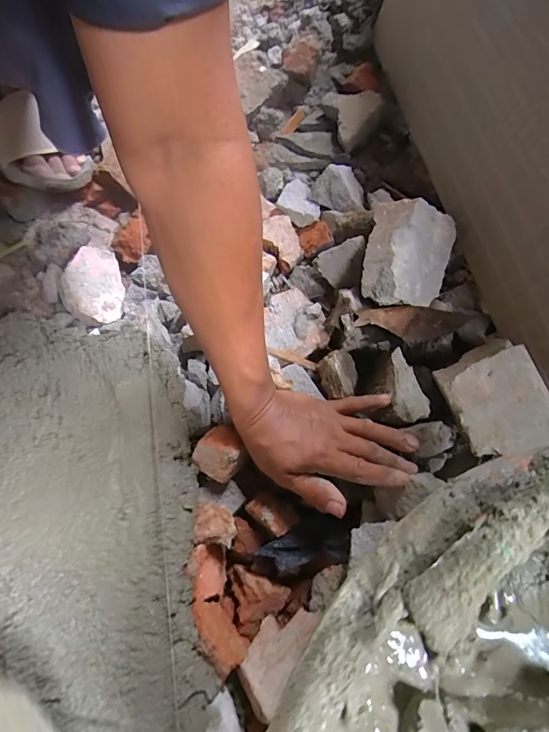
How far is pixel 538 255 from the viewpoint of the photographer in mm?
362

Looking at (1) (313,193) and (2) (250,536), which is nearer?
(2) (250,536)

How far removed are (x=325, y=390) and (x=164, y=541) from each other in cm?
20.7

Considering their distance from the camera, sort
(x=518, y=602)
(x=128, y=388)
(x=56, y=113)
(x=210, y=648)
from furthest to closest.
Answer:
1. (x=128, y=388)
2. (x=210, y=648)
3. (x=56, y=113)
4. (x=518, y=602)

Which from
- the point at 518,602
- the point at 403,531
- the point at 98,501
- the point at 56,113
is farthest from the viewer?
the point at 98,501

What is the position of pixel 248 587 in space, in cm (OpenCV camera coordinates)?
(-2.3, 19.8, 35.3)

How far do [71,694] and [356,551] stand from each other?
239mm

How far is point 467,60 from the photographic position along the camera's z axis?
43.2 cm

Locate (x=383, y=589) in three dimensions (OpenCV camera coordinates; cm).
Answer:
(3.9, 8.0, 14.2)

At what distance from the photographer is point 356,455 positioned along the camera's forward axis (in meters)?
0.345

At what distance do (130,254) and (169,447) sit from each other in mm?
257

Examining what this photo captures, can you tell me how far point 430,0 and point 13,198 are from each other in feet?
1.798

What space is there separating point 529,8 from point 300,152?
11.05 inches

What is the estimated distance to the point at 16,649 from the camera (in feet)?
0.991

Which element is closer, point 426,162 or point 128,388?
point 128,388

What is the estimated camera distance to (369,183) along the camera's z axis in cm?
54.9

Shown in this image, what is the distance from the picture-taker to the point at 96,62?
7.74 inches

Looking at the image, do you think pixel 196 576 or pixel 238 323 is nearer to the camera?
pixel 238 323

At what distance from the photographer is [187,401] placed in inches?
16.34

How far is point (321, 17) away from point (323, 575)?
751 millimetres

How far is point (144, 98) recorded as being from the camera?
7.83 inches

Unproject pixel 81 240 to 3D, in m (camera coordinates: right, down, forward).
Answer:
(-0.232, -0.151, 0.474)

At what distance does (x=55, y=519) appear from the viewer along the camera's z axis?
33.8 centimetres
